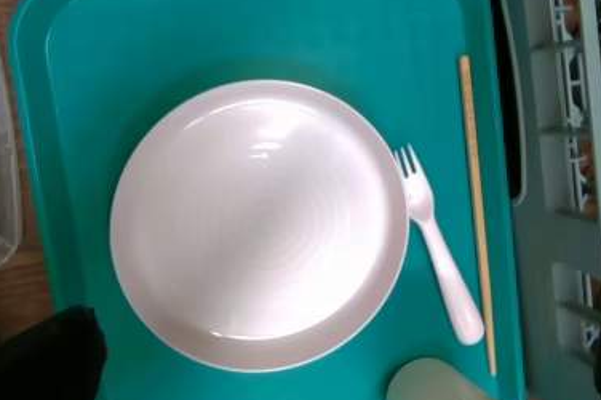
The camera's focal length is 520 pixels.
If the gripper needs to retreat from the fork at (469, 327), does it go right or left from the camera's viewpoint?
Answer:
left
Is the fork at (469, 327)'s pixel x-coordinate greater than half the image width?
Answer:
yes
